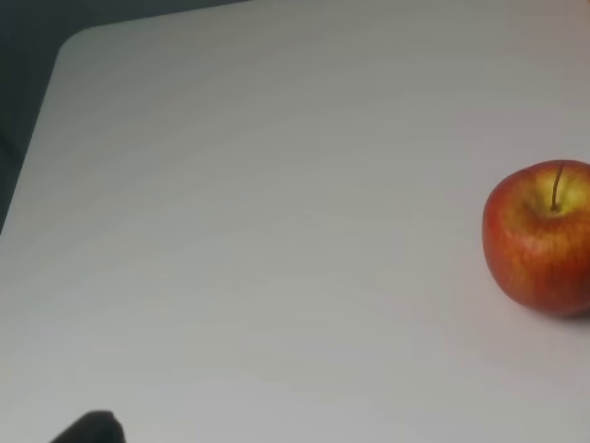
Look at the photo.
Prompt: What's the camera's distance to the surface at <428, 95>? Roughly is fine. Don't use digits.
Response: five hundred fifty-nine millimetres

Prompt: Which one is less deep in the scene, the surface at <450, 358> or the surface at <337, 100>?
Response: the surface at <450, 358>

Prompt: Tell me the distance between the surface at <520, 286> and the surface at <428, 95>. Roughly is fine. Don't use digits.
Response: two hundred twenty millimetres

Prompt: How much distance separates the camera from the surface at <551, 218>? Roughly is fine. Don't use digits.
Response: three hundred seventy-two millimetres

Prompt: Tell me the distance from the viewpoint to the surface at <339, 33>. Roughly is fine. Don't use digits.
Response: six hundred twenty-nine millimetres

